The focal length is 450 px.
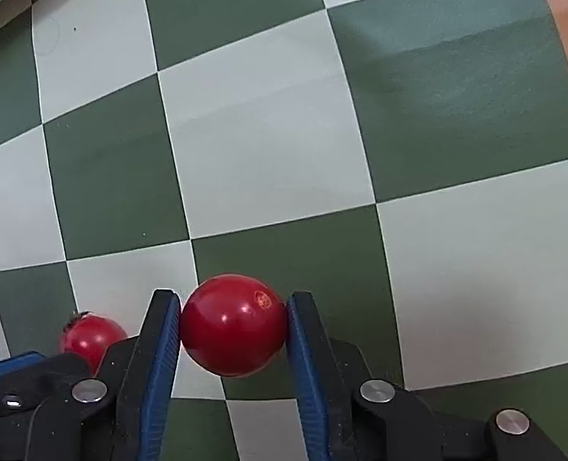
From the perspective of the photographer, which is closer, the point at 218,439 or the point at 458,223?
the point at 458,223

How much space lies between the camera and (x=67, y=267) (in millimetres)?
232

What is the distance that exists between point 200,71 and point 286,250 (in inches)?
3.40

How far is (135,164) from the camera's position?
20.7 centimetres

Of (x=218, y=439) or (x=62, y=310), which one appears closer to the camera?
(x=218, y=439)

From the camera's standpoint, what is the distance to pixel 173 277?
8.19 inches

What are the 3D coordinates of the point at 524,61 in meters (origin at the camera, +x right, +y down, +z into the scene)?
(0.093, -0.061, 0.146)

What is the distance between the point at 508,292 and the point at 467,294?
0.056 ft

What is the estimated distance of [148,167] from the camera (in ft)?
0.67

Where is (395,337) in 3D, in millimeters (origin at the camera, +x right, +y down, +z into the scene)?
(46, 44, 178)

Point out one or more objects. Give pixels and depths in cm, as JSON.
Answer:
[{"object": "checkered table", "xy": [353, 71], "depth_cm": 16.9}, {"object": "smooth red fruit", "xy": [233, 325], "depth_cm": 11.7}]

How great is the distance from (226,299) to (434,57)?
11.7cm

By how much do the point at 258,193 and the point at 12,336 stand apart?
20.5 cm

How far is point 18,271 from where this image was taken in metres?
0.25

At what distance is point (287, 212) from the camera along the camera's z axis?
0.609 ft

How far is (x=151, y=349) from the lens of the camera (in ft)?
0.30

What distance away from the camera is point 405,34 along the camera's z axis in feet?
0.52
